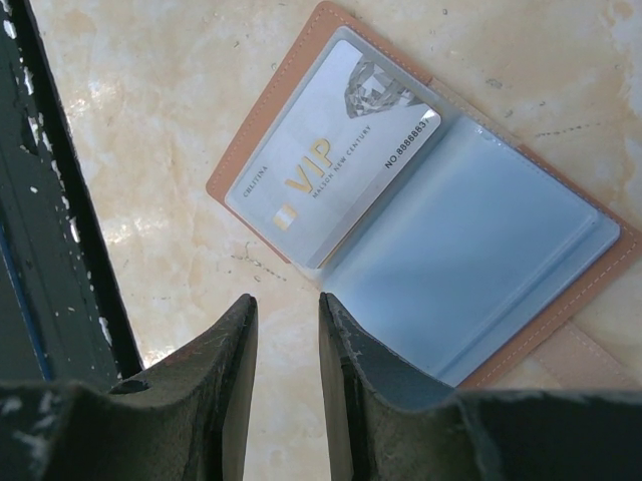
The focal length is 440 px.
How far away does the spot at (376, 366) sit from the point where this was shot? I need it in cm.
9 centimeters
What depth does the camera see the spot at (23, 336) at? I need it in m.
0.27 meters
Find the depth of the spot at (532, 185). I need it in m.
0.16 meters
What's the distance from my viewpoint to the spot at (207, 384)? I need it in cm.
7 centimeters
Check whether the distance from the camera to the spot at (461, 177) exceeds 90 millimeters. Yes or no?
yes
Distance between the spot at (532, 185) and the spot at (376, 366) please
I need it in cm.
11 centimeters
